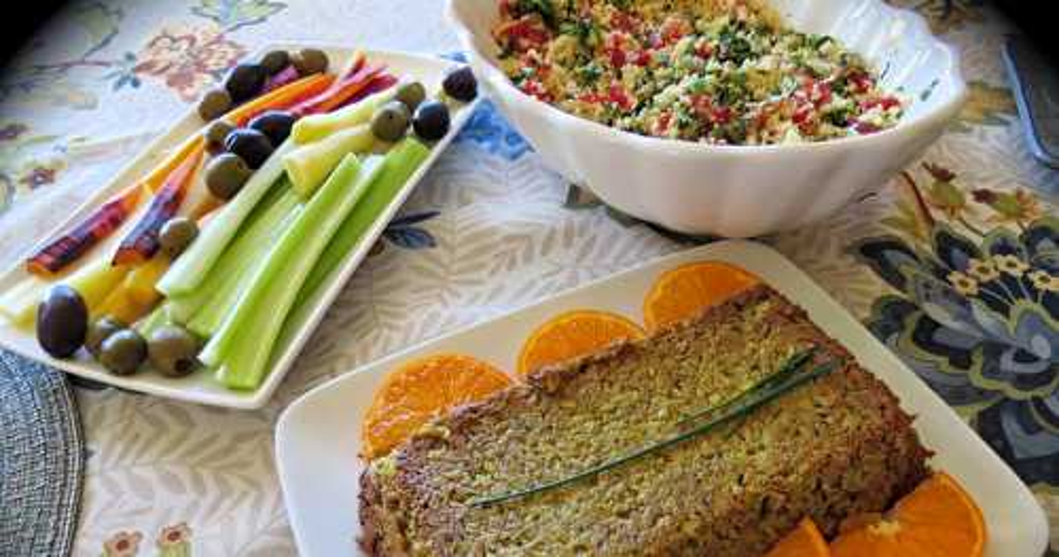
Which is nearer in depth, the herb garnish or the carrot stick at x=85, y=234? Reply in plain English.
Should be the herb garnish.
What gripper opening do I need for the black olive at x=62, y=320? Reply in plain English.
It measures about 2.1cm.
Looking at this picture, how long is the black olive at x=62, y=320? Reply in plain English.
I'd guess 3.0cm.
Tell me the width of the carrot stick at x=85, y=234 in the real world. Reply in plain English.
I'd estimate 1.2cm.
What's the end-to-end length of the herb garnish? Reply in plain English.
15.2cm or so.
